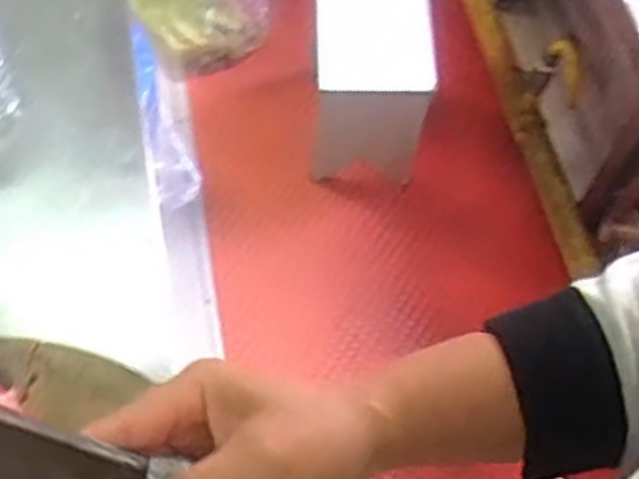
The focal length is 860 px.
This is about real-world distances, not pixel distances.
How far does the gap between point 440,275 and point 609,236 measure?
14.03 inches

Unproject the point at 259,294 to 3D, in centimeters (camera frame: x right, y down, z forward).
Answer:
(-11.2, 9.9, 155.1)

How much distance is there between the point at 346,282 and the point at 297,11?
556mm

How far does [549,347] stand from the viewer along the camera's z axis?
1.242ft

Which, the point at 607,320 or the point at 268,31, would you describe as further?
the point at 268,31

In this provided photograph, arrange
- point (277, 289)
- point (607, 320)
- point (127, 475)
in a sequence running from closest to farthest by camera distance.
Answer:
point (127, 475), point (607, 320), point (277, 289)

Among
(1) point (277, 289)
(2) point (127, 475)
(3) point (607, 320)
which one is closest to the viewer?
(2) point (127, 475)

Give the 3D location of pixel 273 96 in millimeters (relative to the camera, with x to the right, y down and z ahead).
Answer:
(-100, -296, 1770)

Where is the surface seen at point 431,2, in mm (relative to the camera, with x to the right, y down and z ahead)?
(190, -416, 1529)

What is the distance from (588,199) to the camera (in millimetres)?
1507

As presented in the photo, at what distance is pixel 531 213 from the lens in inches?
64.31

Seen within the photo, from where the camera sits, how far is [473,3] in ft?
5.783

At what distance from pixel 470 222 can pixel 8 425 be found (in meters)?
1.379

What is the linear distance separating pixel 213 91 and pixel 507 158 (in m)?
0.591

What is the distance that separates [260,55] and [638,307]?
1436 mm

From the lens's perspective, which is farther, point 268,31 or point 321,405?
point 268,31

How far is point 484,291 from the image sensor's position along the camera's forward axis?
1.627 m

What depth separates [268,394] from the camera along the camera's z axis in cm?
34.7

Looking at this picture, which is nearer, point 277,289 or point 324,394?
point 324,394

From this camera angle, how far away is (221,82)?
1.739 m

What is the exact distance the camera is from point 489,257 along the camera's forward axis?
5.365 feet

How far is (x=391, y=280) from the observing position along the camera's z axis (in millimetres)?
1621

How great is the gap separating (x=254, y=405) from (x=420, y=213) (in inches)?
50.99
